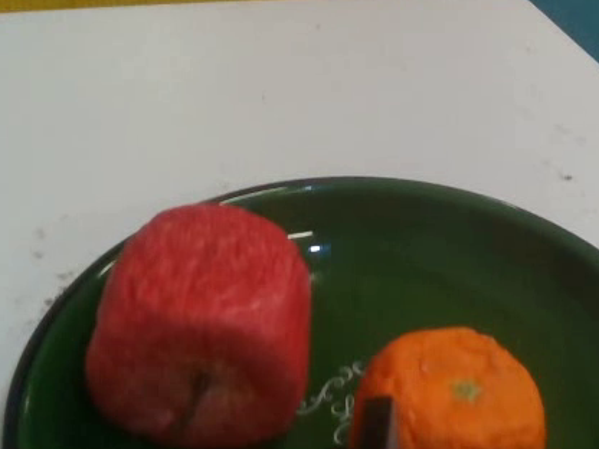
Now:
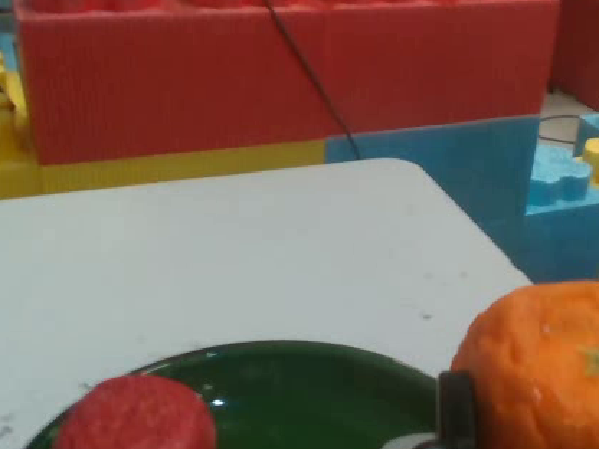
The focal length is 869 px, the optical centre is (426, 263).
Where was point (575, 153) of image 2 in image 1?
out of view
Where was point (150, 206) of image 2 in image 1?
[204, 22]
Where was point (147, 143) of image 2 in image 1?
out of view
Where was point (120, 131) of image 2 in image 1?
out of view
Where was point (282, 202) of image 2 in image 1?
[361, 26]
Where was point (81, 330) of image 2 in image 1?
[129, 159]
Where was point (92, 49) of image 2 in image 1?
out of view
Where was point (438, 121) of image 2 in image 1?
out of view
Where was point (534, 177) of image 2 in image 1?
out of view
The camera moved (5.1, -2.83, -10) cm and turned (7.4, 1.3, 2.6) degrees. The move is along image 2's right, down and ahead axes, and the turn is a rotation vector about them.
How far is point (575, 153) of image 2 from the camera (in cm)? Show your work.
In image 1: out of view, so can't triangulate
Depth ≈ 151.0 cm
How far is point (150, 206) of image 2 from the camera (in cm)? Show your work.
In image 1: (204, 22)
Lens distortion: small
Corrected for the turn = (204, 22) rotated by (-7.4, -1.3, -2.6) degrees = (181, 149)
Shift in y = 149 - 206 = -57 px
Pixels from centre = 149 - 263 = -114 px
Depth = (focal length * move down - pixels from centre * move ahead) / shift = (869 * (-2.83) - (-114) * (-10)) / (-57) = (-2459.27 - 1140) / (-57) = -3599.27 / (-57) = 63.1 cm
